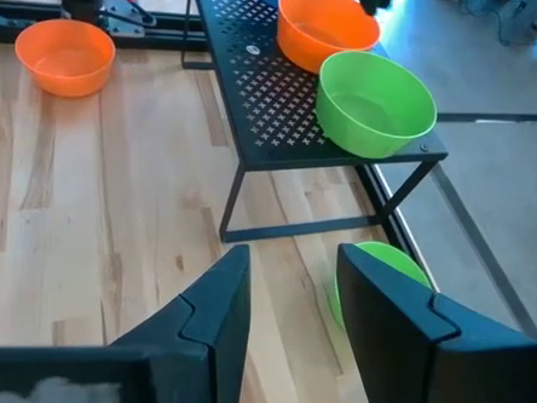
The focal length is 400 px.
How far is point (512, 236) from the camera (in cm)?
181.4
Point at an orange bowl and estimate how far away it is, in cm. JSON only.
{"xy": [64, 49], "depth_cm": 55.6}
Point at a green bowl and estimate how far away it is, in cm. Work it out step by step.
Position in the image: (376, 108)
Edges: (317, 99), (435, 113)
Size in the image = sqrt((435 - 317)^2 + (113 - 99)^2) = 119 px
True size ≈ 11.4 cm
Distance = focal length * true size / size in the image = 400 * 11.4 / 119 = 38.3 cm
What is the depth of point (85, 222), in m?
0.44
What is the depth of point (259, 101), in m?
0.39
